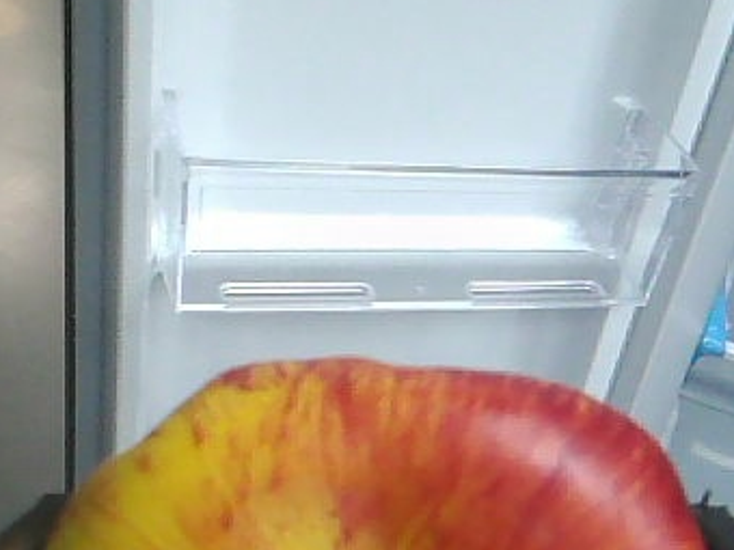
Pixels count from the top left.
### Give me the range from the camera to the surface at (x=316, y=285).
Approximately 55.8 centimeters.

### From the camera, how far is the surface at (x=117, y=434)?
Somewhere near 62.5 centimeters.

### Which sits closer to the camera, the surface at (x=178, y=95) or the surface at (x=631, y=223), in this frame?
Pretty sure it's the surface at (x=178, y=95).

### the surface at (x=564, y=272) further than 90 centimeters from cam
Return a boolean.
false

### How far away does the surface at (x=109, y=128) sit from the point where this was shot?
Roughly 54.0 centimeters.

### What depth does the camera see the surface at (x=257, y=108) at?
Depth: 56.0 centimeters.

### Distance from the surface at (x=631, y=223) to the surface at (x=117, y=434)?
It's about 32.4 centimeters.

